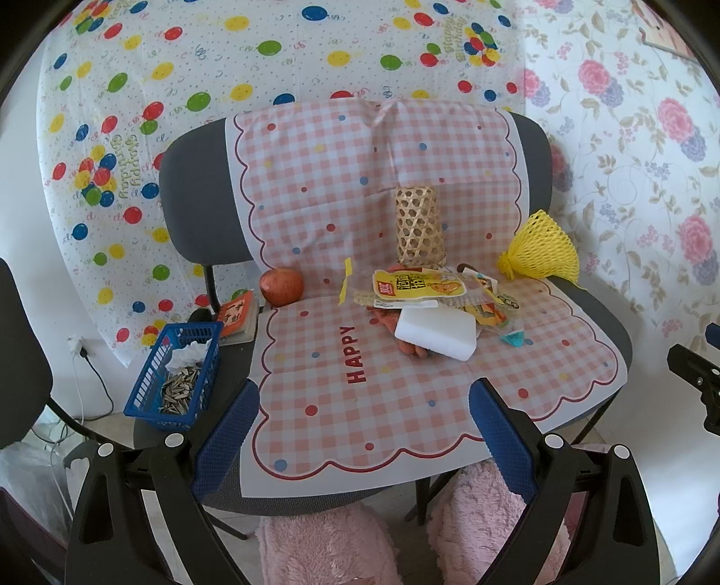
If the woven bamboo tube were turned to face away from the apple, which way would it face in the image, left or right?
right

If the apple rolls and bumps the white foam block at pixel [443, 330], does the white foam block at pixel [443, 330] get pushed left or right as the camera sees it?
right

